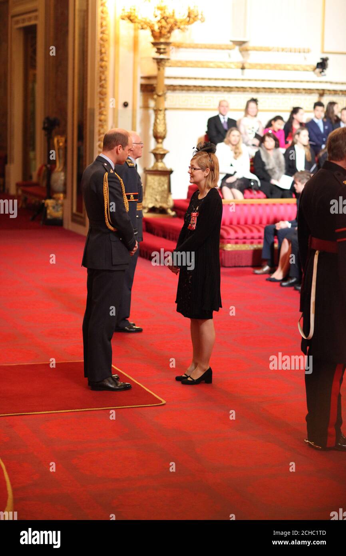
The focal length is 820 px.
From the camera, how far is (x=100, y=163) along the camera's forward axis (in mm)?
5230

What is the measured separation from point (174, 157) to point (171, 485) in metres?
10.8

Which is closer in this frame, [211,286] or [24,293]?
[211,286]

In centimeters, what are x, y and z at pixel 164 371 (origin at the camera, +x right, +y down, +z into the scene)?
(-6, 67, 591)

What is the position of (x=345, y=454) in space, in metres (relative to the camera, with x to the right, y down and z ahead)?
(0.92, 0.93, 4.35)

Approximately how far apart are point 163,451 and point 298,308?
4.03 m

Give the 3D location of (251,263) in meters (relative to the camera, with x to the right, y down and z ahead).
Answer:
(1.02, -0.19, 10.77)

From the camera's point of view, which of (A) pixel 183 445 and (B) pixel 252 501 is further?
(A) pixel 183 445

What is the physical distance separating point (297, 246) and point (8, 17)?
14016 millimetres

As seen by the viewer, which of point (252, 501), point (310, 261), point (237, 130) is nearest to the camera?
point (252, 501)

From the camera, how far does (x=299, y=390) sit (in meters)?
5.53

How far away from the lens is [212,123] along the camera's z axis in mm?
13086

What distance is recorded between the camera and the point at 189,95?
556 inches

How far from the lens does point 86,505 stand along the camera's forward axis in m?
3.63

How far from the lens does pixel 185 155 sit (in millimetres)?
14320

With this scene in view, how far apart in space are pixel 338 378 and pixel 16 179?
16.8m

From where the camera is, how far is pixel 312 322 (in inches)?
171

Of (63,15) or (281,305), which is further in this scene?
(63,15)

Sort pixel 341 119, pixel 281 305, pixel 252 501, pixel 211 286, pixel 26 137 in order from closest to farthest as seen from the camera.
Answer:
pixel 252 501 < pixel 211 286 < pixel 281 305 < pixel 341 119 < pixel 26 137

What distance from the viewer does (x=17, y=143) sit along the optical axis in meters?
20.2

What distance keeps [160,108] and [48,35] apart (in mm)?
6132

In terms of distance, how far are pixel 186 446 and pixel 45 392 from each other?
50.5 inches

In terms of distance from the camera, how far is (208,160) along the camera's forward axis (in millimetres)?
5301
